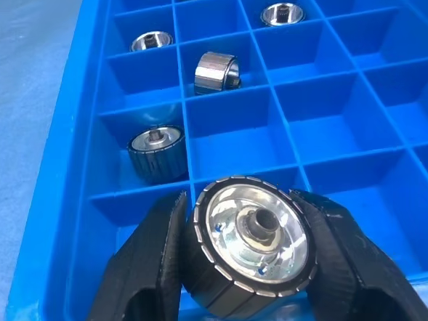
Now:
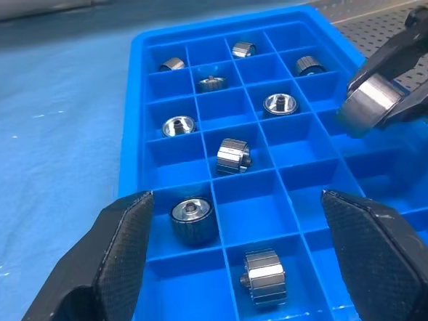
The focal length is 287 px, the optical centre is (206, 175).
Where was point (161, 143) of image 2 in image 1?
[125, 59]
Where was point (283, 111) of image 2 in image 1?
[286, 23]
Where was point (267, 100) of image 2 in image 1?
[266, 11]
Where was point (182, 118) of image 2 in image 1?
[156, 34]
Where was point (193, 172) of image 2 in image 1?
[167, 99]
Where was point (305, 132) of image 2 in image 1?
[313, 48]
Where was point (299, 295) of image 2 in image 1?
hidden
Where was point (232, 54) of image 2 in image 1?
out of view
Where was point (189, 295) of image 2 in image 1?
hidden
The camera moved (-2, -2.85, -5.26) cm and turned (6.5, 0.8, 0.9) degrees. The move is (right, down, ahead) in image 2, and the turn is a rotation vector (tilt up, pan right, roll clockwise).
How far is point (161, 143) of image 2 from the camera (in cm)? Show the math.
Match in image 1: (125, 59)
Lens distortion: small
With the camera's turn undone = (125, 59) rotated by (-6.5, -0.8, -0.9) degrees = (122, 96)
Parallax in y = 96 - 143 = -47 px
Pixels from centre = 96 - 175 = -79 px
Depth = (focal length * move down - pixels from centre * move ahead) / parallax = (287 * (-2.85) - (-79) * (-5.26)) / (-47) = (-817.95 - 415.54) / (-47) = -1233.49 / (-47) = 26.2 cm
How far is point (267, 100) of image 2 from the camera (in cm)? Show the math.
Match in image 1: (266, 11)
Lens distortion: too large to triangulate
Depth: about 28.4 cm
